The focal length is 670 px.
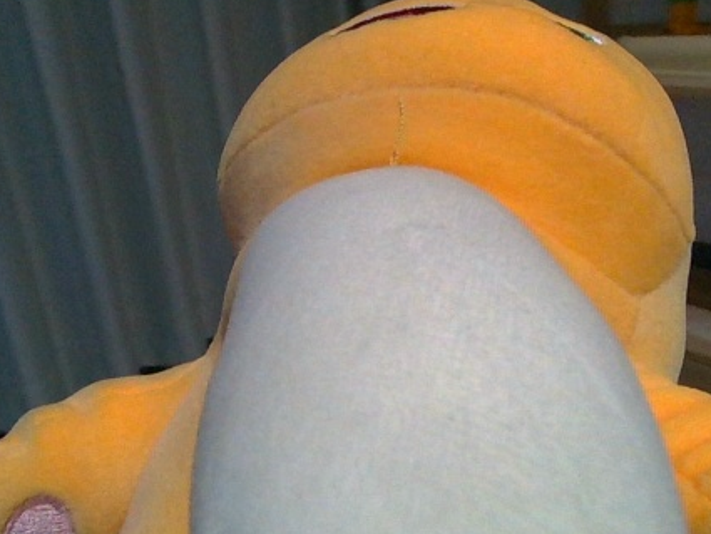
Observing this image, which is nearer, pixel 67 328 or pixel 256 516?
pixel 256 516

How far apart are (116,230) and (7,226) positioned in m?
0.176

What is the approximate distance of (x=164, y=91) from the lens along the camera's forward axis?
45.17 inches

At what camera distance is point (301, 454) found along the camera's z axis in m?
0.101

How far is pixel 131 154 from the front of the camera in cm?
115.4

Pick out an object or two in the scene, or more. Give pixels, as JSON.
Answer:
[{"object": "plush toy", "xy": [474, 109]}]

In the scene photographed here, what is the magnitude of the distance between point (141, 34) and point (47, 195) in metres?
0.313

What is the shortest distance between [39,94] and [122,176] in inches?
7.41

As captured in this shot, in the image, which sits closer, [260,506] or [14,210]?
[260,506]

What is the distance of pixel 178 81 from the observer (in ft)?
3.802

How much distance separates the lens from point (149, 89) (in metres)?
1.132

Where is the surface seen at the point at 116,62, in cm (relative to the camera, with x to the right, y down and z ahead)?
(-40.3, -34.3, 110.0)

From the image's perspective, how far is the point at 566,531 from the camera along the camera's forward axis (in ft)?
0.305

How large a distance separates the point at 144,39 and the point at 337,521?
1149 millimetres

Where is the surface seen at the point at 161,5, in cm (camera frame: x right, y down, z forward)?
(-33.0, -44.3, 110.8)

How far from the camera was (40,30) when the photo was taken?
1.018 meters

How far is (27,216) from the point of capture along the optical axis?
108.8 centimetres
